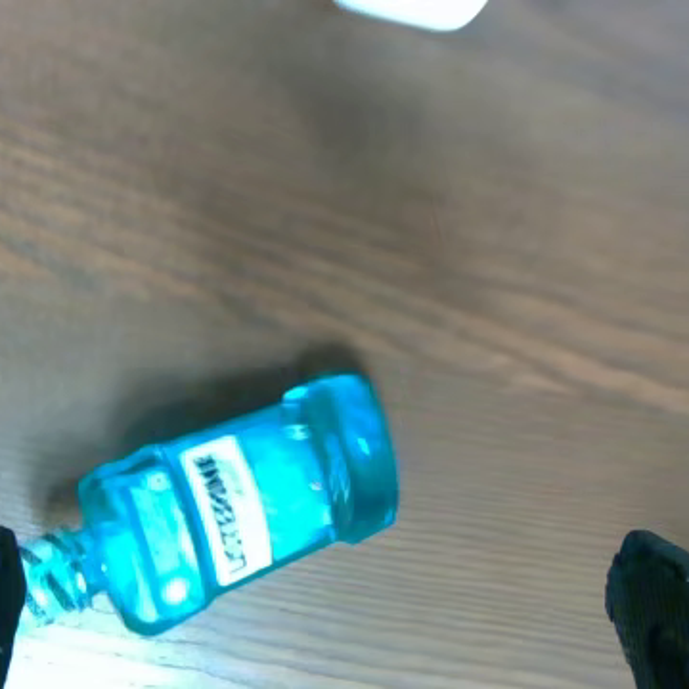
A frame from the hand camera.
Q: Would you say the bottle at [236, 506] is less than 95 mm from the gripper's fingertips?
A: no
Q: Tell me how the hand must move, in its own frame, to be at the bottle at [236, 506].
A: left 31 mm / down 102 mm / forward 132 mm
